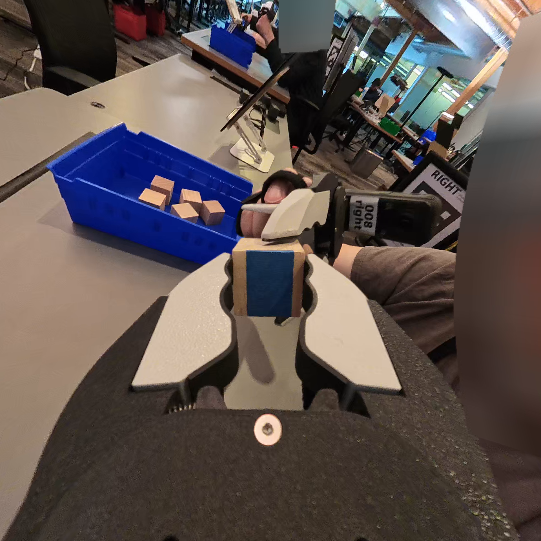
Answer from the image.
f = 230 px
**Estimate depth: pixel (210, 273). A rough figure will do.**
Estimated at 4 inches.

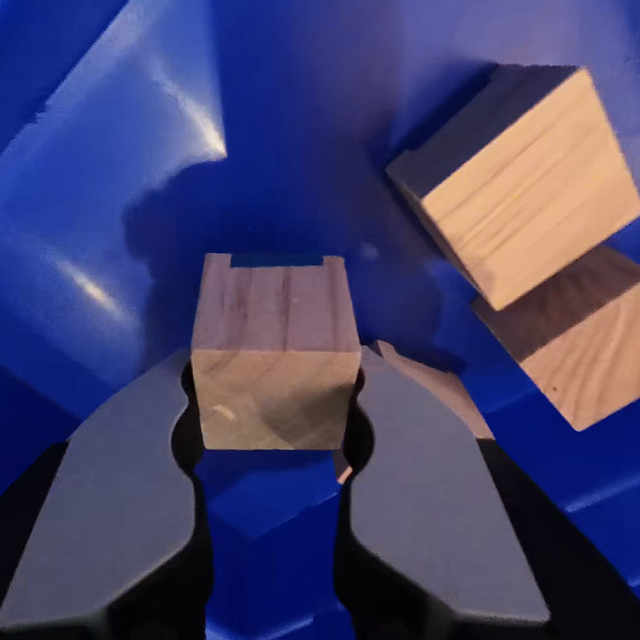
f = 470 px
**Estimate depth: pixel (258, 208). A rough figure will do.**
Estimated at 6 inches.

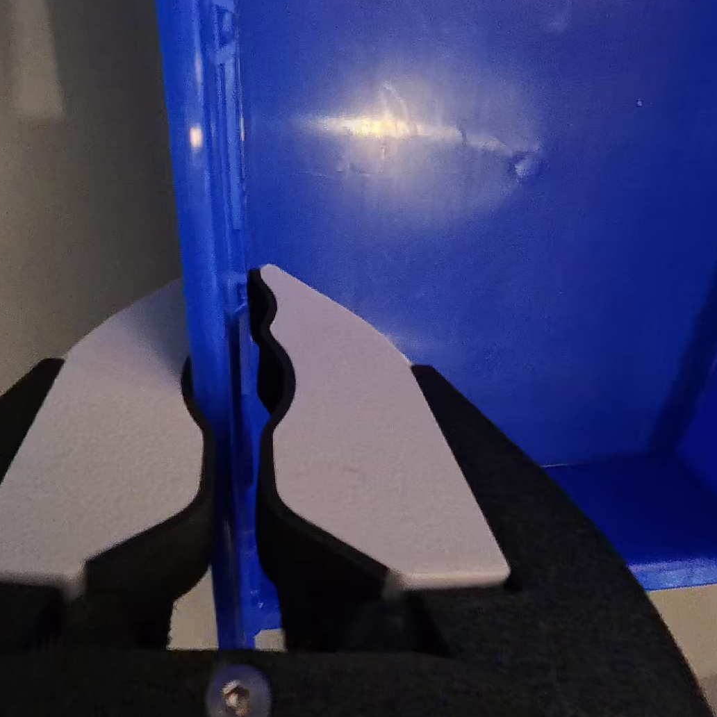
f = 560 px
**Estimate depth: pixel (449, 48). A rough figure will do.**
Estimated at 6 inches.

